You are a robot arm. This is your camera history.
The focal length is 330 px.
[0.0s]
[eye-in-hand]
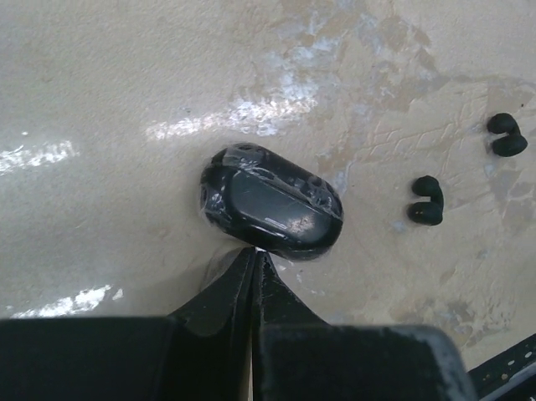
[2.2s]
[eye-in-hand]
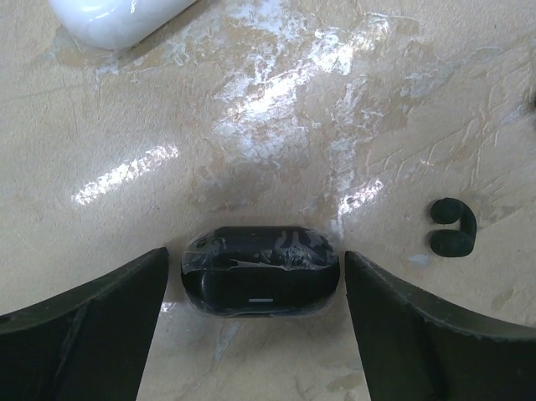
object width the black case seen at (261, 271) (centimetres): 3.7
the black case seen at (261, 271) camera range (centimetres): 12.8
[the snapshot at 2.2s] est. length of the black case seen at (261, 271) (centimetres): 6.4
